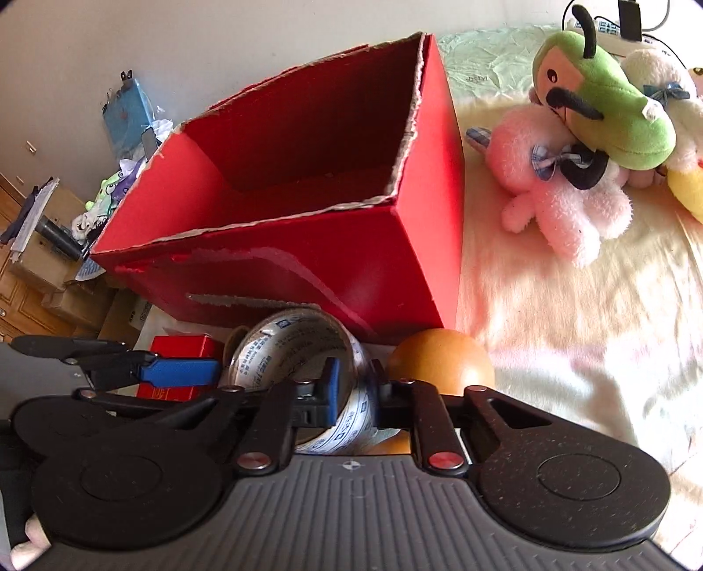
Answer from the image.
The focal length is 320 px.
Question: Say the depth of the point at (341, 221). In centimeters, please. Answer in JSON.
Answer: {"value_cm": 11.2}

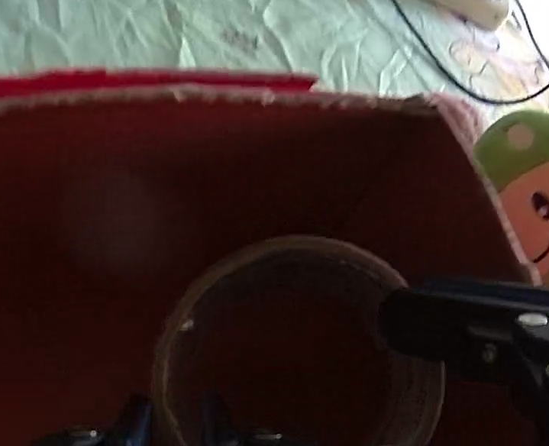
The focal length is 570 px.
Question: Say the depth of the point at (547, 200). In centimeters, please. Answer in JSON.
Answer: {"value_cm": 24.4}

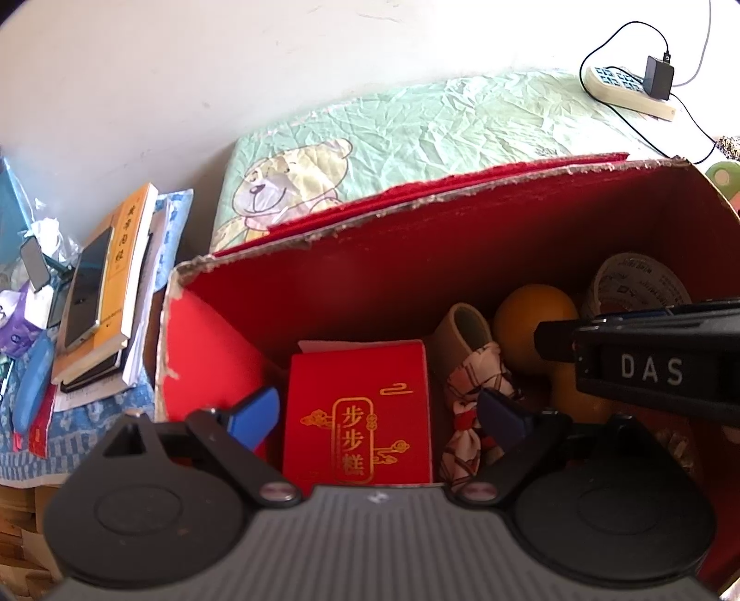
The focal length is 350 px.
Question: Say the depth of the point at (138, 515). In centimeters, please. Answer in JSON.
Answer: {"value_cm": 4.2}

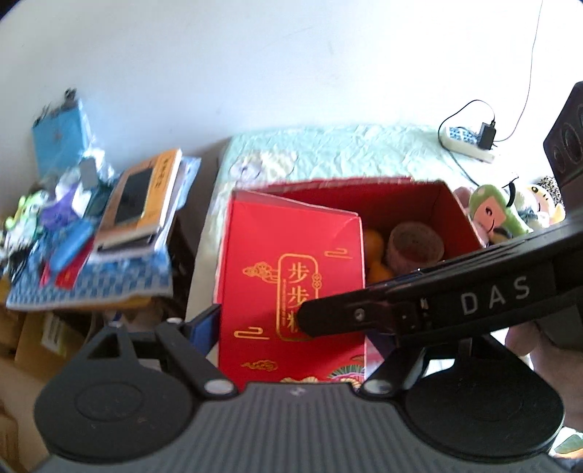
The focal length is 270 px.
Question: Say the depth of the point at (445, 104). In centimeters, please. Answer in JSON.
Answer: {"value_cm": 56.1}

